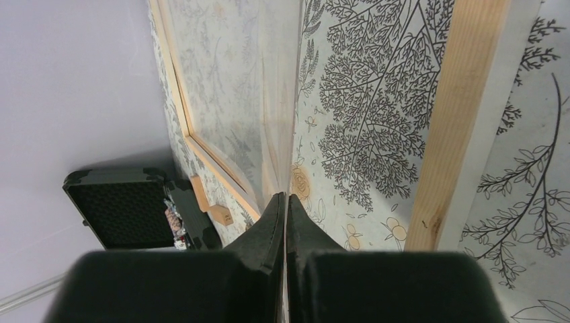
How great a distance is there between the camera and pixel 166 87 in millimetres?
576

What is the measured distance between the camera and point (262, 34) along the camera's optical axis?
21.9 cm

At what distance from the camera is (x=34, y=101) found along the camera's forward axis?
510mm

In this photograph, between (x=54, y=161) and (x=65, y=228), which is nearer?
(x=54, y=161)

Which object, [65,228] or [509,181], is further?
[65,228]

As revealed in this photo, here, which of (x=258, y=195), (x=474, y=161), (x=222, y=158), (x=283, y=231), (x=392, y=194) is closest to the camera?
(x=283, y=231)

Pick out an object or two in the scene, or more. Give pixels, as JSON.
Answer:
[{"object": "thin clear sheet", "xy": [289, 101]}]

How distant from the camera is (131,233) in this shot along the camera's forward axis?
80.9cm

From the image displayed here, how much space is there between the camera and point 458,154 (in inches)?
4.61

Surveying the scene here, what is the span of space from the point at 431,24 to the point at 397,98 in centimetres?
3.4

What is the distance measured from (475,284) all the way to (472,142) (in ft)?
0.324

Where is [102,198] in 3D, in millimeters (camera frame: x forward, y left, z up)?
(672, 432, -79)

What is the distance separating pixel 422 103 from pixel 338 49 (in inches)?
2.26

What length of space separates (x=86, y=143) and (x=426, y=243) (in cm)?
70.0

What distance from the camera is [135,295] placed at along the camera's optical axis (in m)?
0.031

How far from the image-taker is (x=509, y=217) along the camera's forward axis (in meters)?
0.113

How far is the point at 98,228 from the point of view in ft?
2.465

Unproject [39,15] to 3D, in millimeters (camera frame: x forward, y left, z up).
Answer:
(435, 375, 226)
